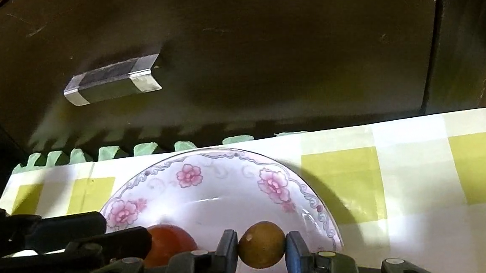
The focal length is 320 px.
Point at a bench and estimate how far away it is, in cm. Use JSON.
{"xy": [466, 177], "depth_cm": 18.1}
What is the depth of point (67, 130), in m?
0.28
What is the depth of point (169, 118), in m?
0.25
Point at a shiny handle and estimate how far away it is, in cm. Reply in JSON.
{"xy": [112, 86], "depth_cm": 20.4}
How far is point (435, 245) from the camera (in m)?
0.17
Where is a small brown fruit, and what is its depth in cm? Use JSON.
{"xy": [261, 250], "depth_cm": 13.7}
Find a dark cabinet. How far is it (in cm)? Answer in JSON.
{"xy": [256, 20], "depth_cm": 17.3}
